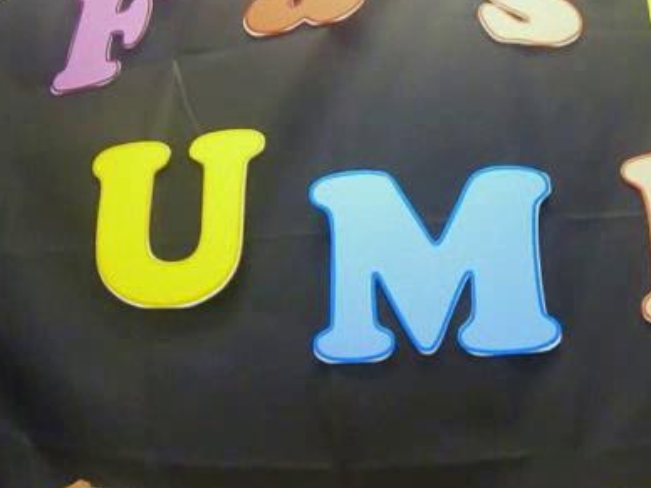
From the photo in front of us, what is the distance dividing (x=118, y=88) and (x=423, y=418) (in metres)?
0.811

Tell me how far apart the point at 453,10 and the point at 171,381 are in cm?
79.1

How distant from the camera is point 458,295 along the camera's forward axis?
73.4cm

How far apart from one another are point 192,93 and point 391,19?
1.143 ft

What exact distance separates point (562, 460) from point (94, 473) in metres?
0.755

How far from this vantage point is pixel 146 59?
91.0 cm

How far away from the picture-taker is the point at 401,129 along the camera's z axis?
78.6 centimetres

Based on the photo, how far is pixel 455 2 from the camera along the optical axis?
2.654ft

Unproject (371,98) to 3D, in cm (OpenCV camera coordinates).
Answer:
(5.9, -25.2, 80.5)

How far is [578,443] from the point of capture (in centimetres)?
65.1

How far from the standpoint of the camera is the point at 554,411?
2.191ft

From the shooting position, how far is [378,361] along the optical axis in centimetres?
73.5

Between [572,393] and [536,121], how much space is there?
0.454m

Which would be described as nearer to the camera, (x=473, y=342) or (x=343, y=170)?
(x=473, y=342)

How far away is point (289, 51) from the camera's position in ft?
2.791

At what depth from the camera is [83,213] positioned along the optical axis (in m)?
0.878

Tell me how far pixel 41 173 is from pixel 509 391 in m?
0.900

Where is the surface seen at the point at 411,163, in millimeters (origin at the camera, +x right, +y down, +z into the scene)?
(119, -133, 773)

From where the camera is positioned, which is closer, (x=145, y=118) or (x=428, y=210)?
(x=428, y=210)

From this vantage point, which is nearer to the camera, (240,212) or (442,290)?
(442,290)

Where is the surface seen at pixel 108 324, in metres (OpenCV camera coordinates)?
(-0.358, 0.135, 0.834)
